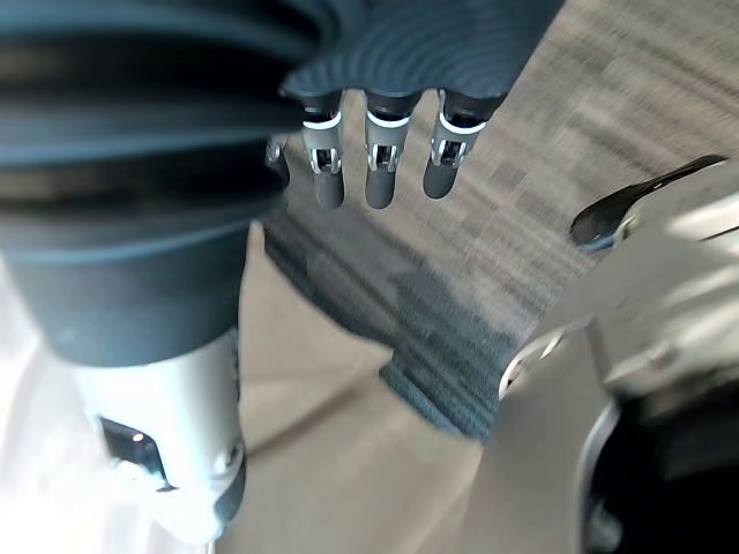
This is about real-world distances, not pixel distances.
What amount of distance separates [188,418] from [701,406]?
12.7 centimetres

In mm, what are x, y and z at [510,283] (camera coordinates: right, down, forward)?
(252, -11, 584)

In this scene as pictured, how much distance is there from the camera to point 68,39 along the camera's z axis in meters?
0.04

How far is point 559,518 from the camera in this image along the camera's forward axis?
0.283ft

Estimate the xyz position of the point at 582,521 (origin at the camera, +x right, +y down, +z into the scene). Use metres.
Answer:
(0.054, 0.056, 0.084)

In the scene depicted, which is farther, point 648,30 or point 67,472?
point 648,30

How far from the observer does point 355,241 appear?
73.1cm

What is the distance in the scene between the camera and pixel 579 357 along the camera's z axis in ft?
0.39

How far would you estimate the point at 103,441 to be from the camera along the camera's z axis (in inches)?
2.63

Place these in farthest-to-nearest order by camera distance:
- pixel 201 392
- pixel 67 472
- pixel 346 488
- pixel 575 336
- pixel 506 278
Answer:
pixel 506 278
pixel 346 488
pixel 67 472
pixel 575 336
pixel 201 392

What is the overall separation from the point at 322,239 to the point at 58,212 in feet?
2.43

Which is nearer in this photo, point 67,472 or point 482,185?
point 67,472

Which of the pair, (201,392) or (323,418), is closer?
(201,392)

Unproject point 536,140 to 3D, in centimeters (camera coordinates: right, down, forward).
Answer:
(26.9, -22.9, 53.4)

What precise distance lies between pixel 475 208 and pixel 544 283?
0.549 feet

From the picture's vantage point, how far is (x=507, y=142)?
0.56 metres

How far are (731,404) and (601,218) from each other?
19.42 inches

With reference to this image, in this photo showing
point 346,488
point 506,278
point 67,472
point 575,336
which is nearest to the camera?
point 575,336

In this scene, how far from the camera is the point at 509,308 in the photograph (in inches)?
23.19

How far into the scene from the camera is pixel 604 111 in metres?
0.48

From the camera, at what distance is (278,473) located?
327 mm

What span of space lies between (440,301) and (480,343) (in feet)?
0.34

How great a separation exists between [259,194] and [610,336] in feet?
0.40
